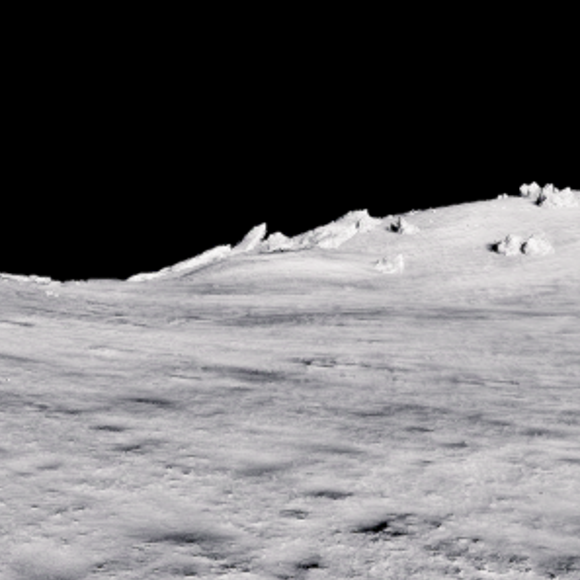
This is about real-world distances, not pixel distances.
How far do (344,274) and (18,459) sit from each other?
65545 millimetres

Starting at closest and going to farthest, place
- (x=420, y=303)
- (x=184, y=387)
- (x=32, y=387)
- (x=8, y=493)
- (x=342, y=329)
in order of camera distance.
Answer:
1. (x=8, y=493)
2. (x=32, y=387)
3. (x=184, y=387)
4. (x=342, y=329)
5. (x=420, y=303)

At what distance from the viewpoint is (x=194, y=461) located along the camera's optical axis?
31.5 ft

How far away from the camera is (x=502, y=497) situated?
30.7ft

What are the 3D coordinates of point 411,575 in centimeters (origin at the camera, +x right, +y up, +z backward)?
(129, -308, -683)

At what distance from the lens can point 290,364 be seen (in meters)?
18.0

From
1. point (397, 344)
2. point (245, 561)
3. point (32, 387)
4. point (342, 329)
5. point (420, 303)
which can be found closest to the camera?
point (245, 561)

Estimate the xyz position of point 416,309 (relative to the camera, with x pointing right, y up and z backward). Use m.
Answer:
(8.36, -1.38, -42.06)

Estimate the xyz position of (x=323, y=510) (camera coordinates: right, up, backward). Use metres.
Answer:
(0.42, -2.91, -8.27)

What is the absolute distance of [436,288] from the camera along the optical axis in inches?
2735

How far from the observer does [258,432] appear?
11.4 m

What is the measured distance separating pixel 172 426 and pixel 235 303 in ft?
94.0

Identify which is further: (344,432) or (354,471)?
(344,432)

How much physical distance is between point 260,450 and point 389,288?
187ft

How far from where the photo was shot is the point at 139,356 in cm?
1727

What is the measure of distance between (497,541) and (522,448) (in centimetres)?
434

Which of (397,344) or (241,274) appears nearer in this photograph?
(397,344)

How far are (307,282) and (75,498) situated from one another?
5850 cm

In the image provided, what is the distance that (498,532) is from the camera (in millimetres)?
8138

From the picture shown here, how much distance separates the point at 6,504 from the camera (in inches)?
296

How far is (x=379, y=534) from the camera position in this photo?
25.4ft

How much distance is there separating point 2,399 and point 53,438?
2.55 metres

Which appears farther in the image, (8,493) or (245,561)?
(8,493)
